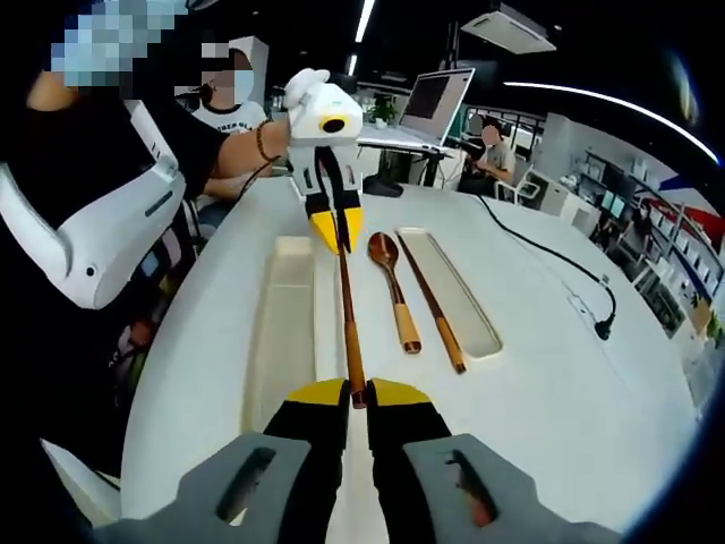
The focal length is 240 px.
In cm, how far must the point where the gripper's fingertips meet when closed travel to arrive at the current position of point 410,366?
7.8

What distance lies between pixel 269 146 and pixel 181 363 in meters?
0.30

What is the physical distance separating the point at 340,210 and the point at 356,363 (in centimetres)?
17.4

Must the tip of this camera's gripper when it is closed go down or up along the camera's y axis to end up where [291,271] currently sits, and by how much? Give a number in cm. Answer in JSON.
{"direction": "up", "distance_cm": 5.6}

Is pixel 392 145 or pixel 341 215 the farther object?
pixel 392 145

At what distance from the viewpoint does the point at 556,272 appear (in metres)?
0.36

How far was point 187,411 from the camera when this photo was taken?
0.13 meters

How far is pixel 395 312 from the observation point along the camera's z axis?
236 mm

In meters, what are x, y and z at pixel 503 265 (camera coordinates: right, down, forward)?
(0.240, -0.010, 0.346)

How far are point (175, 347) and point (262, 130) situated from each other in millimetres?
309

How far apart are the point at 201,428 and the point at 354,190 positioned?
0.28 meters

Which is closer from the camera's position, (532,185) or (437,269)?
(437,269)

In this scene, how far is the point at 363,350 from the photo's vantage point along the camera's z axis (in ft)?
0.66

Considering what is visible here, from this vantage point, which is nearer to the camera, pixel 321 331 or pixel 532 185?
pixel 321 331

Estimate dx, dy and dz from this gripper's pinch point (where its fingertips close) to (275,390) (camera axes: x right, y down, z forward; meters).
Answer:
(-0.075, 0.036, 0.033)

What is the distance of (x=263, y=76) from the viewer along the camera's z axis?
133.73 inches

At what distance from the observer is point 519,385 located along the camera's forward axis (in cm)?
17.6

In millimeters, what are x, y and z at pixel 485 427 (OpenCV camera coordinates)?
(104, 128, 145)

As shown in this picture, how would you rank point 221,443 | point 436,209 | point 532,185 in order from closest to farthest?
point 221,443 < point 436,209 < point 532,185

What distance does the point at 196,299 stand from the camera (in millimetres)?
218

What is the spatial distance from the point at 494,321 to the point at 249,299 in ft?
0.90

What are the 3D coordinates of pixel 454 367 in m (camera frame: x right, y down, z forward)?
(0.088, 0.088, 0.194)

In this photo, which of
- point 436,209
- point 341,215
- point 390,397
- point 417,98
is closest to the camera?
point 390,397

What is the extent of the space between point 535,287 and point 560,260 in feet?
0.70

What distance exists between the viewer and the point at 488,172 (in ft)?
6.29

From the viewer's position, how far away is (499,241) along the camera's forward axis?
41.6 cm

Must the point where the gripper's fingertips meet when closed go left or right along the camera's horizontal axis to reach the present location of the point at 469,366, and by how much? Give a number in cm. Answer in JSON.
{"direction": "right", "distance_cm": 9.3}
